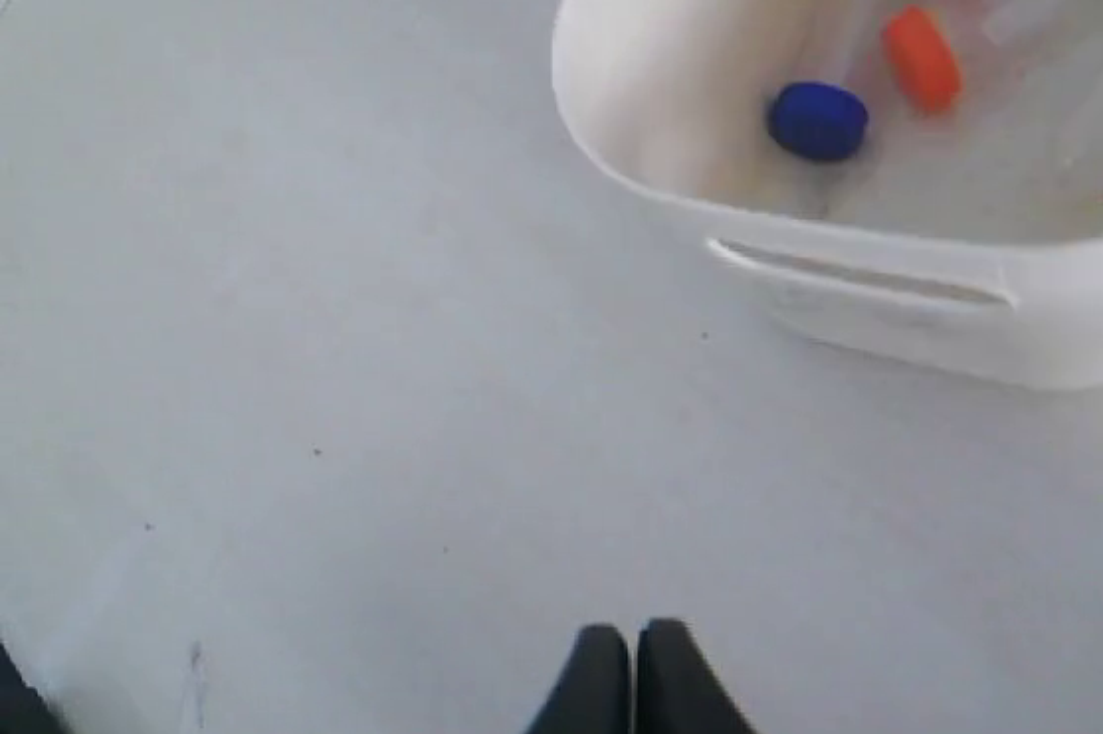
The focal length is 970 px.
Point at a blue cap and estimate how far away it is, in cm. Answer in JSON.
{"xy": [816, 119], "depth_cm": 34.4}
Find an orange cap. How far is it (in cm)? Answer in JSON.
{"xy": [919, 56], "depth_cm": 34.8}
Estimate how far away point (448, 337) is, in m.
0.43
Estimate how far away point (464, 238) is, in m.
0.44
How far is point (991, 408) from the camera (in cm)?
32.7
